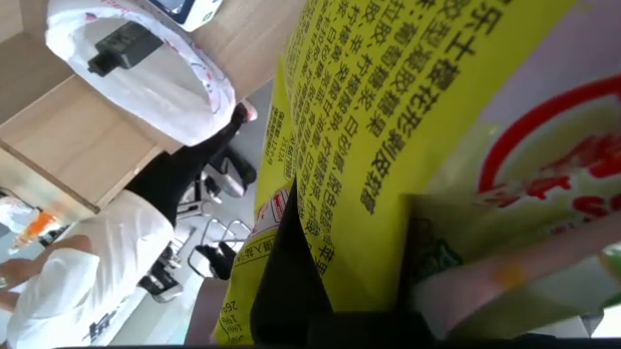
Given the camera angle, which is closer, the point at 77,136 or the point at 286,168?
the point at 286,168

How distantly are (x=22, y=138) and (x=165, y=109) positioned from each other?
17.66 inches

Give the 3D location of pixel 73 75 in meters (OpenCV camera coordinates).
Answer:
(-0.644, -0.269, 0.893)

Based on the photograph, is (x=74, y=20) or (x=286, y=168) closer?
(x=286, y=168)

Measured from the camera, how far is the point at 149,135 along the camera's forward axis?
39.41 inches

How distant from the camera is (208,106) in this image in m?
0.69

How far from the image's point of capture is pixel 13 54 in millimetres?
808

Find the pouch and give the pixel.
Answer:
[446, 144]

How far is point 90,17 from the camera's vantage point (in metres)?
0.51

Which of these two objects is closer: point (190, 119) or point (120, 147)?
point (190, 119)

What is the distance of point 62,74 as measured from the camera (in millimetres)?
868

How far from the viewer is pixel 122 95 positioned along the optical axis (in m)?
0.65

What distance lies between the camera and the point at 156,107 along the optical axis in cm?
66.8

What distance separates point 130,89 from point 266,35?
340 millimetres

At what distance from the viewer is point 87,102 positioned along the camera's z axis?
91.8 centimetres

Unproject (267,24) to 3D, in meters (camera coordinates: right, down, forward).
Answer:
(-0.062, -0.217, 0.473)

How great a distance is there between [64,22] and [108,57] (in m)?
0.07

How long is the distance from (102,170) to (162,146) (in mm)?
171
